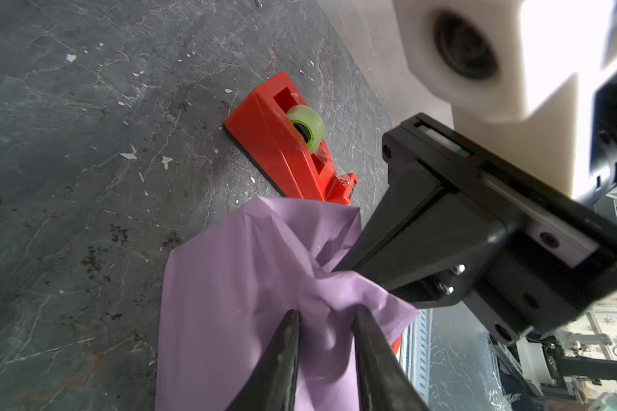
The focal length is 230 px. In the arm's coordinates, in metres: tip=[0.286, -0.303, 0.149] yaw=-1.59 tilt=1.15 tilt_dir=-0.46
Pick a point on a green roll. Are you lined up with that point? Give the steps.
Green roll: at (314, 125)
Where the gripper would land, going straight down: (326, 328)
Error right in the picture ~ 0.038 m, ignoring height (the point only appears left of the landing spot because of the viewpoint)
Error up in the picture ~ 0.171 m
Picture right, in the arm's axes = (cos(yaw), sin(yaw)) = (cos(-1.59), sin(-1.59)) = (-0.019, -1.000)
Picture up, in the arm's axes = (-sin(yaw), cos(yaw)) = (1.000, -0.019)
Move = error right * picture right + error up * picture up = 0.038 * (-0.019, -1.000) + 0.171 * (1.000, -0.019) = (0.170, -0.041) m
Goal = tip + move = (0.286, -0.303) + (0.170, -0.041) = (0.456, -0.344) m
Distance to move = sqrt(0.170**2 + (-0.041)**2) = 0.175 m
Lined up (within 0.02 m)? 0.175 >= 0.02, so no
